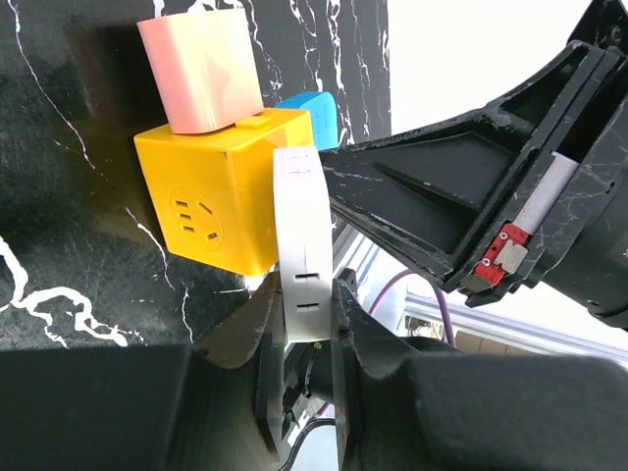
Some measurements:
1. Can the hand, opened 40 mm, get around the white plug at pixel x=299, y=226?
Yes
2. What's the spatial distance between the white plug at pixel x=299, y=226 and the pink plug at pixel x=201, y=69? Give it in millimeters. Number only.
75
3. Which is nearer to us in this shot, the white plug at pixel x=299, y=226 or the yellow socket cube?
white plug
4. Whats the length of the white plug at pixel x=299, y=226
Give it in millimeters. Number only.
70
